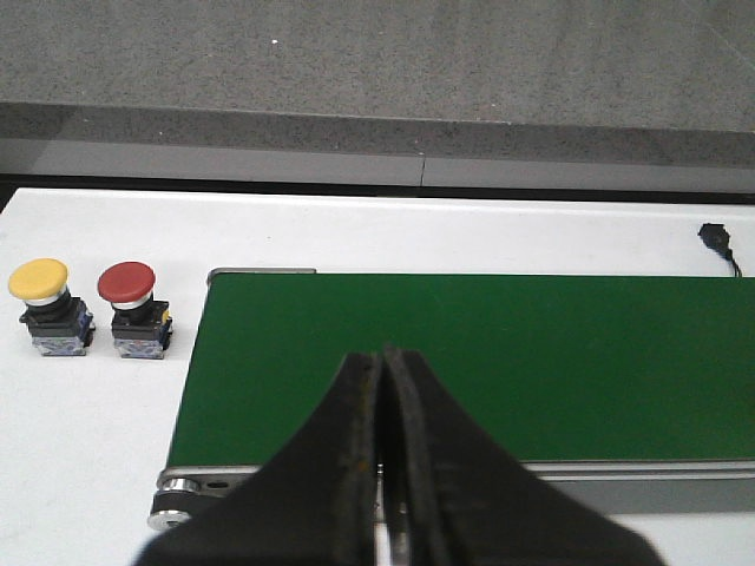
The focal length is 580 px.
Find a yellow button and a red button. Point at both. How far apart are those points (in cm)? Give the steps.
Yellow button: at (38, 280), depth ≈ 40.6 cm
Red button: at (126, 282), depth ≈ 41.0 cm
Offset across the image ≈ 5.9 cm
Depth offset = 41.0 - 40.6 = 0.4 cm
Total distance = √(offset across the image² + depth offset²) = √(5.9² + 0.4²) = 5.9 cm
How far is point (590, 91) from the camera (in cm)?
60.5
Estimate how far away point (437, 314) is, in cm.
40.9
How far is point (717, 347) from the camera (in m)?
0.40
